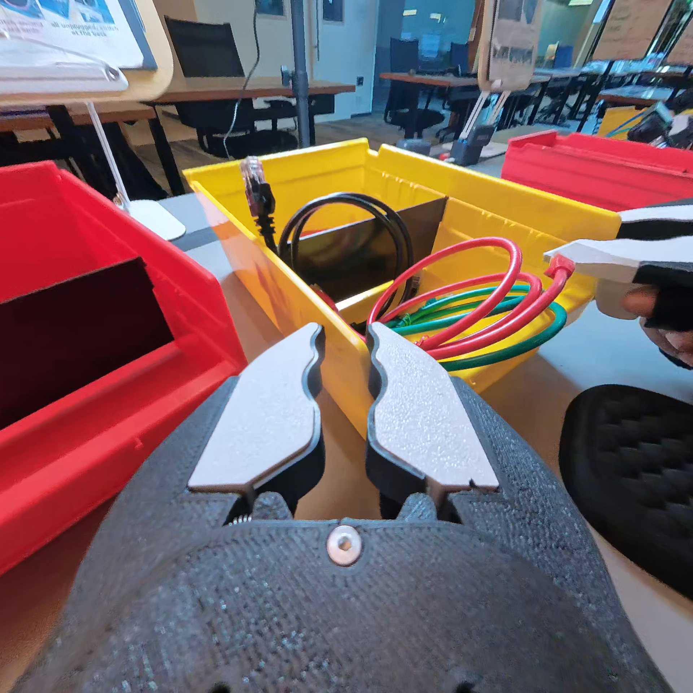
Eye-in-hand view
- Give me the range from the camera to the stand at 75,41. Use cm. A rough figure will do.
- 28 centimeters
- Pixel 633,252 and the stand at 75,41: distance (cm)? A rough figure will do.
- 51 centimeters
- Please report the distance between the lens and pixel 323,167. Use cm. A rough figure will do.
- 33 centimeters
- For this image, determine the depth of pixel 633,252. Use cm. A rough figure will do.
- 18 centimeters
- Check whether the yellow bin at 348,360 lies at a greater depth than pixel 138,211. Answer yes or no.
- no
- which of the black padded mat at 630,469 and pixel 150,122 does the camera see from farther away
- pixel 150,122
